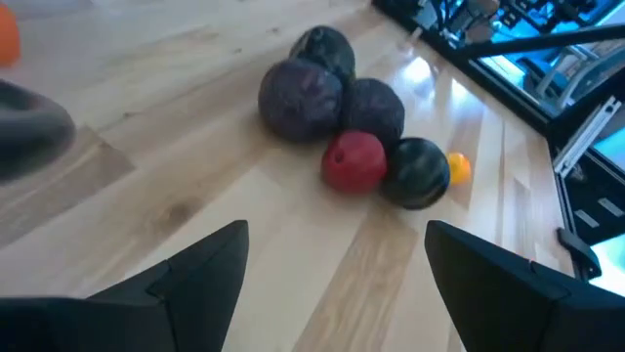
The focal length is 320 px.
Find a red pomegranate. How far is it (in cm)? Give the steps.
Location: (354, 159)
Edge pixels: (322, 162), (386, 162)
Size in the image = 386 − 322 = 64 px
Real size ≈ 4.6 cm
Depth = focal length × real size / size in the image = 320 × 4.6 / 64 = 23.0 cm
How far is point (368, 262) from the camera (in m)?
0.22
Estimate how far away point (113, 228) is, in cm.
16.2
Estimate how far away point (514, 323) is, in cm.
6.7
